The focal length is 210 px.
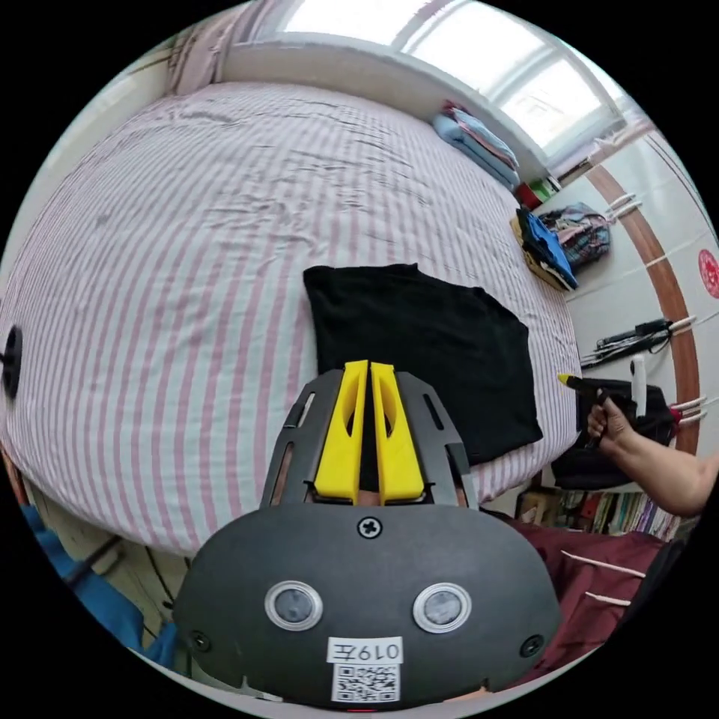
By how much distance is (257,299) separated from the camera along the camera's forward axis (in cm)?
28.8

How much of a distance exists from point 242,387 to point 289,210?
1.144 feet

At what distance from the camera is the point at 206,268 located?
26.4 centimetres

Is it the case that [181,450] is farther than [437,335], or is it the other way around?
[437,335]

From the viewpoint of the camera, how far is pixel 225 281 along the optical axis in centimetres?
27.4

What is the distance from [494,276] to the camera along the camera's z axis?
0.534 metres

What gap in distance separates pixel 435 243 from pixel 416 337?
0.949 feet

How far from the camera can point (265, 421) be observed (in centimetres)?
26.0

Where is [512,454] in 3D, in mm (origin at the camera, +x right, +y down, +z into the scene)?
(351, 211, 390)

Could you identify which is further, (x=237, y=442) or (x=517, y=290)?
(x=517, y=290)

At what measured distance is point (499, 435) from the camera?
14.64 inches

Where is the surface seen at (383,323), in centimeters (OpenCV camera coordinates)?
(3.5, -6.4, 33.7)

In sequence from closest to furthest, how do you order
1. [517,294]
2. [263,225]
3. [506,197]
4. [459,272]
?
[263,225]
[459,272]
[517,294]
[506,197]

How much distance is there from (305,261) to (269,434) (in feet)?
0.929

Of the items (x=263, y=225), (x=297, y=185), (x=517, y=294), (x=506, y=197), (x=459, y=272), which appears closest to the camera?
(x=263, y=225)

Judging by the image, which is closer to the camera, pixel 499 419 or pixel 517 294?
pixel 499 419

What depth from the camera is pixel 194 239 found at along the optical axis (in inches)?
10.28

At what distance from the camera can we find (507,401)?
0.407 m

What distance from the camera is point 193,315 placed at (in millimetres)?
248

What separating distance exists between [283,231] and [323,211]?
106 mm

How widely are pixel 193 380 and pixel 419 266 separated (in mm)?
460

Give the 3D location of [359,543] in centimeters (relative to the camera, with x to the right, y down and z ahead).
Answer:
(-0.1, 4.8, 4.4)

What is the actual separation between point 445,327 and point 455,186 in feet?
2.343
